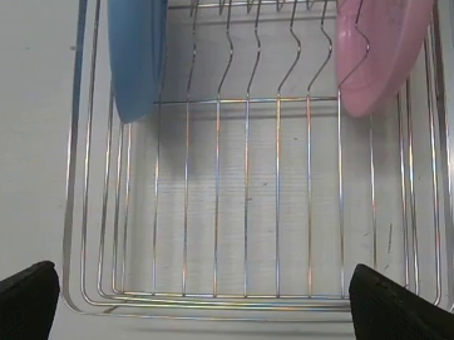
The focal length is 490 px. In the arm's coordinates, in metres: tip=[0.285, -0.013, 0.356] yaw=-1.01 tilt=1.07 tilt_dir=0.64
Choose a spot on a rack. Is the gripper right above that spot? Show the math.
Rack: pixel (248, 289)
Spot straight below the gripper: (263, 298)
Error right in the picture ≈ -0.014 m
Error up in the picture ≈ 0.009 m
Picture right, in the arm's axes = (cos(yaw), sin(yaw)) = (cos(-1.01), sin(-1.01)) = (0.532, -0.847)
Picture up, in the arm's axes = (-sin(yaw), cos(yaw)) = (0.847, 0.532)
Move = error right · picture right + error up · picture up = -0.014 · (0.532, -0.847) + 0.009 · (0.847, 0.532) = (0.000, 0.017) m
Target = tip + move = (0.285, -0.013) + (0.000, 0.017) = (0.285, 0.004) m
Distance to move = √(0.000² + 0.017²) = 0.017 m
Lined up (within 0.02 m)? 0.017 < 0.02, so yes
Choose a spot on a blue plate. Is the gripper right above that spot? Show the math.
Blue plate: pixel (137, 13)
Spot straight below the gripper: (263, 298)
Error right in the picture ≈ -0.079 m
Error up in the picture ≈ 0.197 m
Picture right, in the arm's axes = (cos(yaw), sin(yaw)) = (cos(-1.01), sin(-1.01)) = (0.532, -0.847)
Picture up, in the arm's axes = (-sin(yaw), cos(yaw)) = (0.847, 0.532)
Move = error right · picture right + error up · picture up = -0.079 · (0.532, -0.847) + 0.197 · (0.847, 0.532) = (0.125, 0.172) m
Target = tip + move = (0.285, -0.013) + (0.125, 0.172) = (0.410, 0.159) m
Distance to move = √(0.125² + 0.172²) = 0.213 m
Lined up (within 0.02 m)? 0.213 ≥ 0.02, so no
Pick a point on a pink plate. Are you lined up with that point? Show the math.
Pink plate: pixel (386, 5)
Spot straight below the gripper: (263, 298)
Error right in the picture ≈ 0.109 m
Error up in the picture ≈ 0.238 m
Picture right, in the arm's axes = (cos(yaw), sin(yaw)) = (cos(-1.01), sin(-1.01)) = (0.532, -0.847)
Picture up, in the arm's axes = (-sin(yaw), cos(yaw)) = (0.847, 0.532)
Move = error right · picture right + error up · picture up = 0.109 · (0.532, -0.847) + 0.238 · (0.847, 0.532) = (0.260, 0.034) m
Target = tip + move = (0.285, -0.013) + (0.260, 0.034) = (0.545, 0.021) m
Distance to move = √(0.260² + 0.034²) = 0.262 m
Lined up (within 0.02 m)? 0.262 ≥ 0.02, so no
